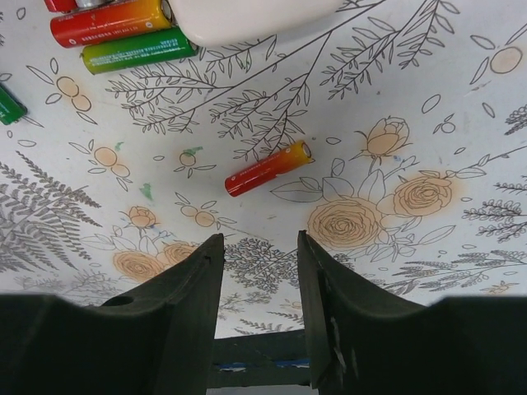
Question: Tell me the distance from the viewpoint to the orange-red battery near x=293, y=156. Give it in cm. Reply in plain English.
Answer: The depth of the orange-red battery near x=293, y=156 is 13.8 centimetres.

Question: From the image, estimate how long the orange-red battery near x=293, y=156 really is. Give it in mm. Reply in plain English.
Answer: Measured along its longest side, the orange-red battery near x=293, y=156 is about 45 millimetres.

